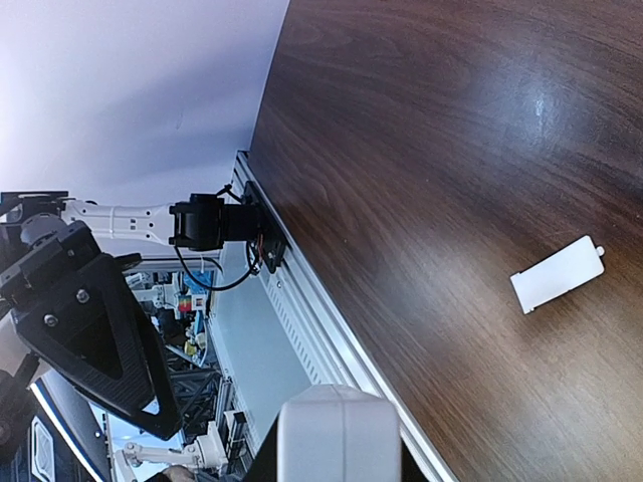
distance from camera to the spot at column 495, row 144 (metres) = 0.211
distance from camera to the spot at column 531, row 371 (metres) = 0.185
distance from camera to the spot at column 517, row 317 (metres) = 0.199
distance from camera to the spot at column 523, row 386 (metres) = 0.190
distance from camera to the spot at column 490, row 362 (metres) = 0.214
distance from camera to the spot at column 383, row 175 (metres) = 0.317
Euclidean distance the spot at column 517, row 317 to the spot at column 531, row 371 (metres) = 0.038
